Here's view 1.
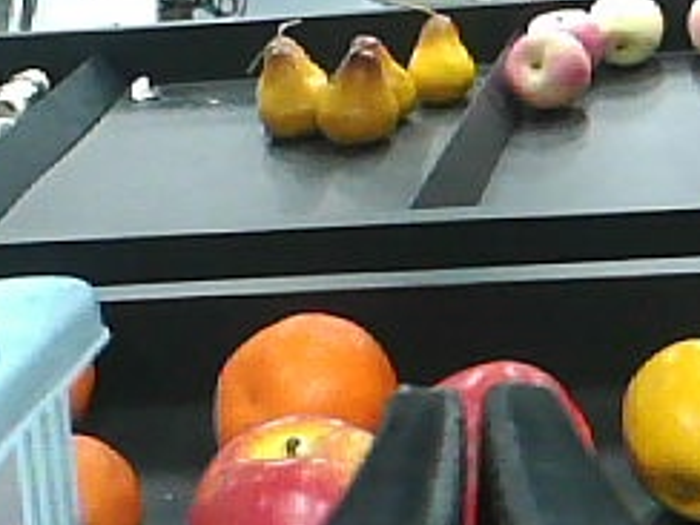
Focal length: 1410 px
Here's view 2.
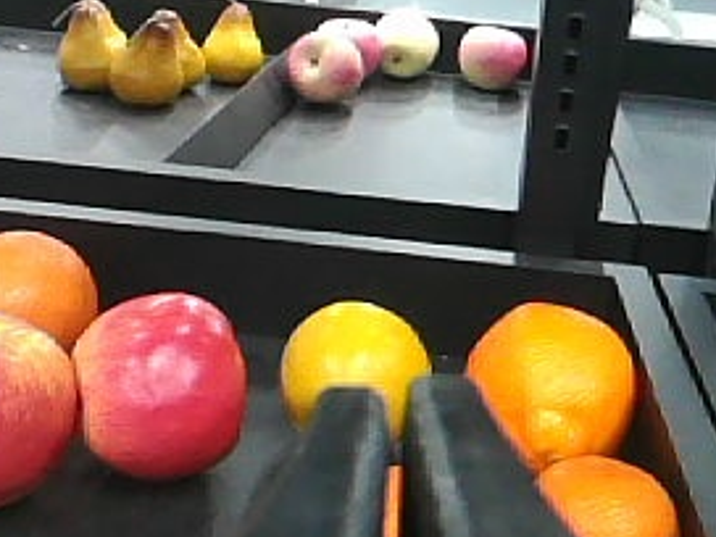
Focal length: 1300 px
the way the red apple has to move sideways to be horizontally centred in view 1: left.
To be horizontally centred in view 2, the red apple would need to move right.
